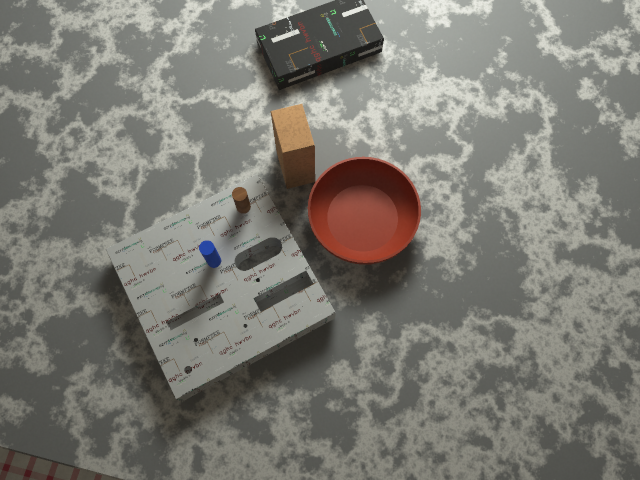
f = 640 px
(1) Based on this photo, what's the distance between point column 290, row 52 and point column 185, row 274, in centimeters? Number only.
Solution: 32
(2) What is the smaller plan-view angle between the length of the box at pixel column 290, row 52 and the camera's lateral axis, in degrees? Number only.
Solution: 23
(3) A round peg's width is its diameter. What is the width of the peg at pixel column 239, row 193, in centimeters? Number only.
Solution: 2
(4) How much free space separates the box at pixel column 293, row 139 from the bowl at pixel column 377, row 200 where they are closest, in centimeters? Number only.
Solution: 1
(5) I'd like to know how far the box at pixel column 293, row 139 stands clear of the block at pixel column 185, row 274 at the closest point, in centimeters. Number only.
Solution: 3
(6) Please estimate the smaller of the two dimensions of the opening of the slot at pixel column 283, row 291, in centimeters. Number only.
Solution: 2
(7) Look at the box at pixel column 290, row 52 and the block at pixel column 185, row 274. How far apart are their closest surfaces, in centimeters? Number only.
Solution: 14
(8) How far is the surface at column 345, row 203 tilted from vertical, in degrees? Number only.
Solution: 90
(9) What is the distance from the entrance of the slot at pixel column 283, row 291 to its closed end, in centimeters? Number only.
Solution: 3
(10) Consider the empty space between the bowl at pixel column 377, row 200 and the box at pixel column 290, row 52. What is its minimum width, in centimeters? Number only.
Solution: 14
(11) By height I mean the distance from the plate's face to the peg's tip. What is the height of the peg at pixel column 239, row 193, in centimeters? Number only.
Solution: 4
